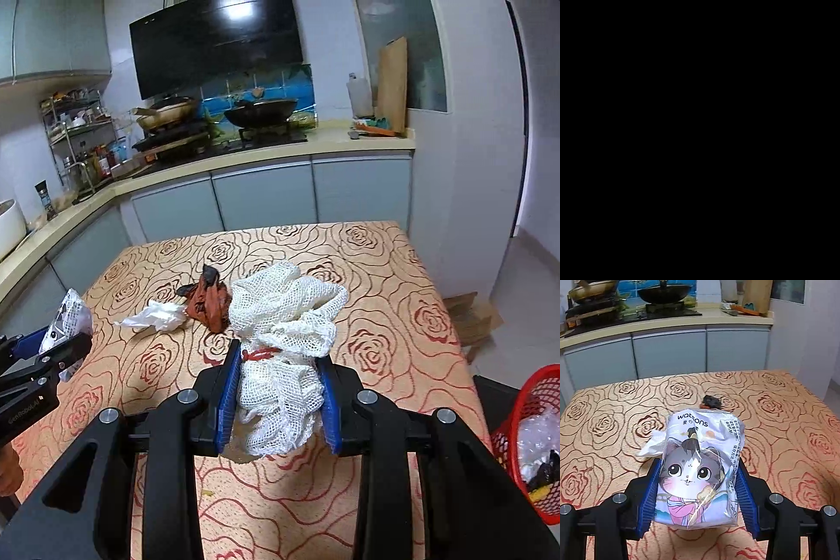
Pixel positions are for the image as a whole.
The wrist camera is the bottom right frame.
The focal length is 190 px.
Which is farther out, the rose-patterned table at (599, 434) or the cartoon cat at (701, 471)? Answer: the rose-patterned table
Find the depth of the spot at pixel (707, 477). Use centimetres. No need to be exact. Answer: 10 centimeters
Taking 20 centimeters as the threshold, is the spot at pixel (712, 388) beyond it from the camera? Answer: yes
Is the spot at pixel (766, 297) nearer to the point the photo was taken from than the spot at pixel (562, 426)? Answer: no
